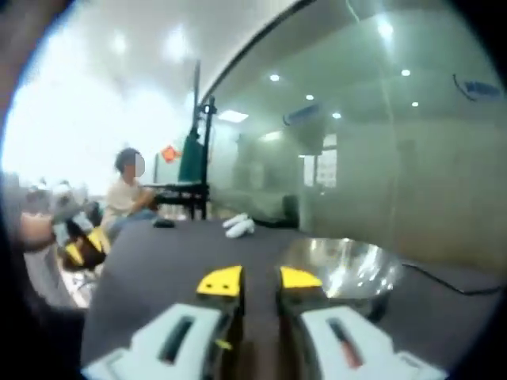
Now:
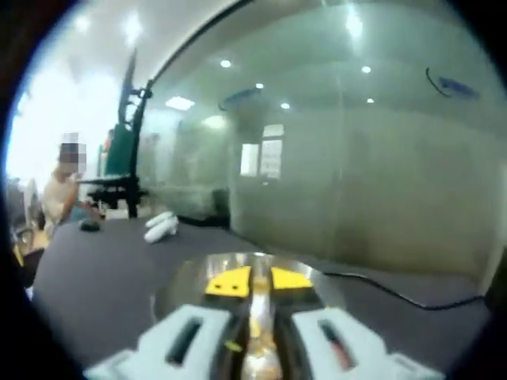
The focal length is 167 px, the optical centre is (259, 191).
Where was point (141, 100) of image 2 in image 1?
[207, 115]
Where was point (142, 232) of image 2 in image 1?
[221, 230]
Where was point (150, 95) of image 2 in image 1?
[214, 111]
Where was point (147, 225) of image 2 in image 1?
[224, 225]
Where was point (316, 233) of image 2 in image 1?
[375, 232]
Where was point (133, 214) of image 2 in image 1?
[203, 217]
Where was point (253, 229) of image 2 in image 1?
[320, 230]
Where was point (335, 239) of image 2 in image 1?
[390, 236]
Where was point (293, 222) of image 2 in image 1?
[356, 223]
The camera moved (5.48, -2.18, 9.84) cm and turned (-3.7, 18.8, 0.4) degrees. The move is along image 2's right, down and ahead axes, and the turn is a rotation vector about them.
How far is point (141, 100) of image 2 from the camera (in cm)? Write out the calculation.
In image 1: (207, 115)
Lens distortion: too large to triangulate
Depth ≈ 64.3 cm
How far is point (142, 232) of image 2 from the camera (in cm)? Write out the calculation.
In image 1: (221, 230)
Lens distortion: too large to triangulate
Depth ≈ 45.9 cm
